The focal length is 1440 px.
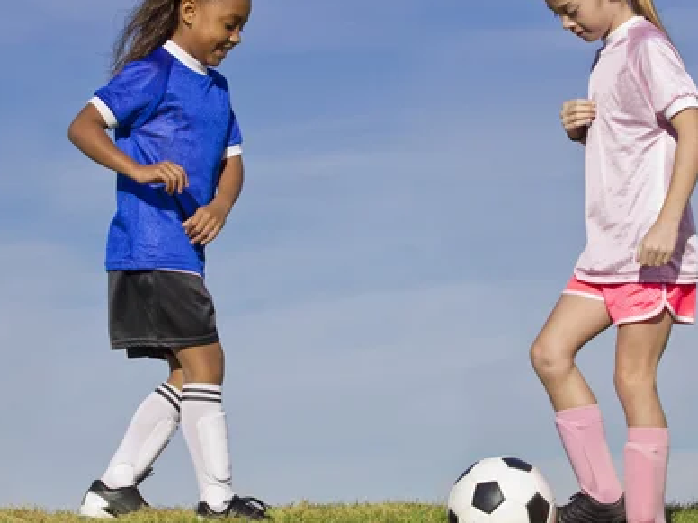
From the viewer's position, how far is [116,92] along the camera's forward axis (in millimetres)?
8271

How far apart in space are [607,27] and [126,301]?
10.0ft

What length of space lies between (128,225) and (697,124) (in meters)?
3.24

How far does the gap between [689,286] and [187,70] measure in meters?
3.21

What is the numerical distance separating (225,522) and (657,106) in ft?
10.6

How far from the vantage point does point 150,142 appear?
8271 millimetres

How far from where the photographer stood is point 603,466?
7.56 m

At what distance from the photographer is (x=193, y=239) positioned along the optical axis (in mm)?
8200

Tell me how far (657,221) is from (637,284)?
0.40m

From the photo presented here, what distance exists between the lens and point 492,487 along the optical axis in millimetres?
7489

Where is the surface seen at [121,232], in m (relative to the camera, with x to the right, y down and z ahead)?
(-1.29, -0.16, 8.26)

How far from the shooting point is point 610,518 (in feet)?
25.1

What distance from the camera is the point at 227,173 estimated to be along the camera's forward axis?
8.64m

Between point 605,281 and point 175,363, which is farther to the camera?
point 175,363

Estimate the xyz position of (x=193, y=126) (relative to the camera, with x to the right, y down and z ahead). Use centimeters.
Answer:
(-90, -78, 838)

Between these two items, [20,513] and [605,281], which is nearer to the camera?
[605,281]

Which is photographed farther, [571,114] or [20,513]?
[20,513]

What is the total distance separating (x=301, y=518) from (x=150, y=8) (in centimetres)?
313

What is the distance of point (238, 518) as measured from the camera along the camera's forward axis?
8057mm

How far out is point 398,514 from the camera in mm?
8389

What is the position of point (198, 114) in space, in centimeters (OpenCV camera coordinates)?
(-87, -86, 842)
